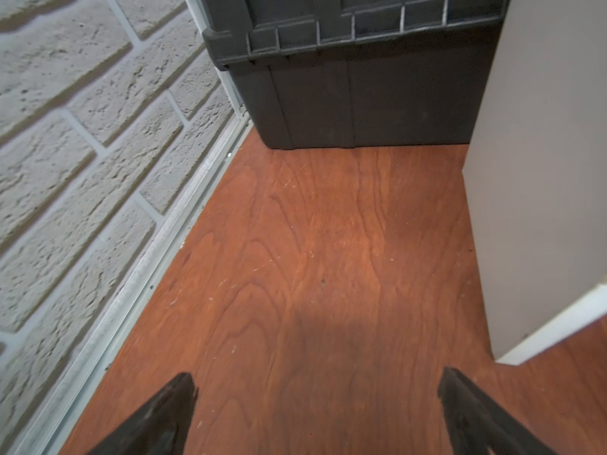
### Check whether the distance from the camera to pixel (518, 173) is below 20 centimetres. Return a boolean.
True

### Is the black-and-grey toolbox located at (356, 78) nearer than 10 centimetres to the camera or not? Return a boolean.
False

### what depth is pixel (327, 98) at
About 23.3 centimetres

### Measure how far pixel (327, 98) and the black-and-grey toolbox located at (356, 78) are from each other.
About 3.2 centimetres

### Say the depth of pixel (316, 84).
About 22.4 centimetres

